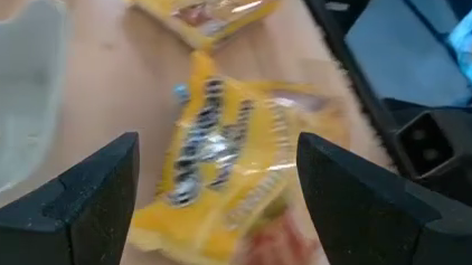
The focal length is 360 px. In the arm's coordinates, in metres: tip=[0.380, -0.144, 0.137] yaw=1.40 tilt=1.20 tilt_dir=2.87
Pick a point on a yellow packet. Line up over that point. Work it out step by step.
Yellow packet: pixel (230, 162)
Going straight down, the gripper lands: below the image
Error right in the image ≈ 0.034 m
Error up in the image ≈ 0.050 m
Image right, in the arm's axes = (cos(yaw), sin(yaw)) = (cos(1.40), sin(1.40)) = (0.170, 0.985)
Image up, in the arm's axes = (-sin(yaw), cos(yaw)) = (-0.985, 0.170)
Move = error right * image right + error up * image up = 0.034 * (0.170, 0.985) + 0.050 * (-0.985, 0.170) = (-0.043, 0.042) m
Target = tip + move = (0.380, -0.144) + (-0.043, 0.042) = (0.337, -0.102) m
Distance to move = sqrt((-0.043)^2 + 0.042^2) = 0.060 m
Lined up before moving (within 0.02 m)? 0.060 >= 0.02, so no
